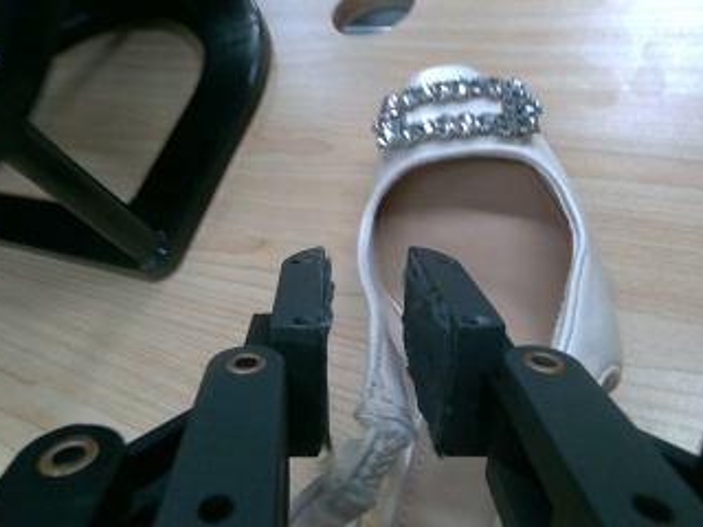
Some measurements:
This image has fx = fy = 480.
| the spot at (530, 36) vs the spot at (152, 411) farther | The spot at (530, 36). |
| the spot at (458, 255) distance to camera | 18.5 cm. |
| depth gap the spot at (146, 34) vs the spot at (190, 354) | 13.3 cm. |
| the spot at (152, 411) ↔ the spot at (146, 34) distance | 27.6 cm. |
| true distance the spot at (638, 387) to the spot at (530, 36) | 17.1 cm. |
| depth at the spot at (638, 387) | 15.4 cm. |
